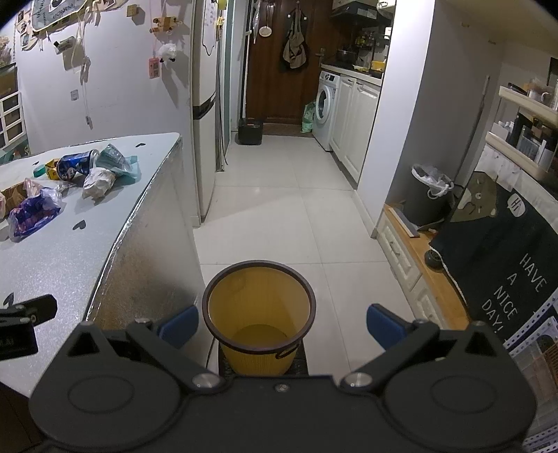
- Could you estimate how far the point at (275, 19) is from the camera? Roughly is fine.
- 2.2 m.
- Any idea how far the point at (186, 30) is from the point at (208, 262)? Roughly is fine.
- 1.2 m.
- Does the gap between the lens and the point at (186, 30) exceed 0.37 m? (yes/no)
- Yes.
